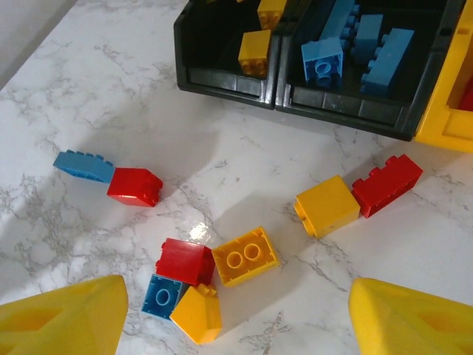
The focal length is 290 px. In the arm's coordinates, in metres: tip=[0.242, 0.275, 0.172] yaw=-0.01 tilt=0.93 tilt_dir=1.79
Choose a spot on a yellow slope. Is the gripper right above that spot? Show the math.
Yellow slope: pixel (198, 313)
Going straight down, the gripper lands at: (298, 313)
Offset right in the image: about -0.072 m
Offset up in the image: about -0.001 m
Image right, in the arm's axes = (cos(yaw), sin(yaw)) = (cos(-0.01), sin(-0.01)) = (1.000, -0.010)
Image up, in the arm's axes = (-sin(yaw), cos(yaw)) = (0.010, 1.000)
Move = offset right * image right + offset up * image up = -0.072 * (1.000, -0.010) + (-0.001) * (0.010, 1.000) = (-0.072, 0.000) m
New position = tip + move = (0.242, 0.275) + (-0.072, 0.000) = (0.170, 0.275) m
Length of the move = sqrt((-0.072)^2 + 0.000^2) = 0.072 m
Lined up (within 0.02 m)? 0.072 >= 0.02, so no
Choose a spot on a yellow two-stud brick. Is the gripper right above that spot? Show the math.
Yellow two-stud brick: pixel (245, 256)
Going straight down, the gripper lands at: (298, 313)
Offset right in the image: about -0.036 m
Offset up in the image: about 0.042 m
Image right, in the arm's axes = (cos(yaw), sin(yaw)) = (cos(-0.01), sin(-0.01)) = (1.000, -0.010)
Image up, in the arm's axes = (-sin(yaw), cos(yaw)) = (0.010, 1.000)
Move = offset right * image right + offset up * image up = -0.036 * (1.000, -0.010) + 0.042 * (0.010, 1.000) = (-0.036, 0.042) m
New position = tip + move = (0.242, 0.275) + (-0.036, 0.042) = (0.206, 0.317) m
Length of the move = sqrt((-0.036)^2 + 0.042^2) = 0.055 m
Lined up (within 0.02 m)? 0.055 >= 0.02, so no
